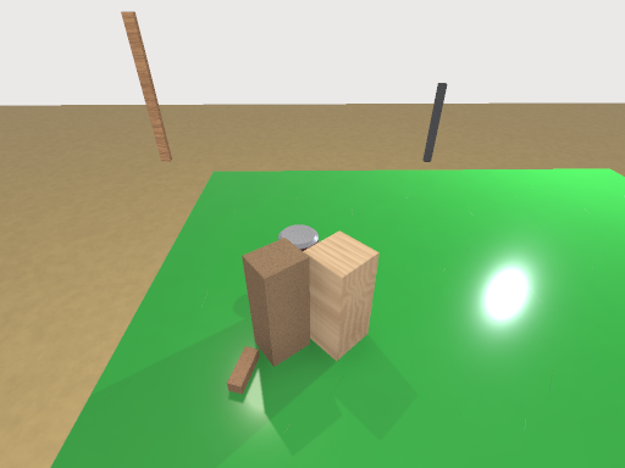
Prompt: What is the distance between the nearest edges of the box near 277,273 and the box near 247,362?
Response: 0.7 centimetres

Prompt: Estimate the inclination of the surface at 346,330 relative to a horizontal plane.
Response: 90°

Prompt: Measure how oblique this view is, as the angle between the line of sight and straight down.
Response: 55°

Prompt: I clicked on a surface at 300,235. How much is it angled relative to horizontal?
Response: 0°

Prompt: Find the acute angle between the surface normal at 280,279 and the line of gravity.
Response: 89°

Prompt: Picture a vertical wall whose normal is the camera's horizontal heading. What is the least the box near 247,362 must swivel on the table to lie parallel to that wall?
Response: 75°

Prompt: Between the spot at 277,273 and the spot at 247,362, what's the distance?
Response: 14.1 centimetres

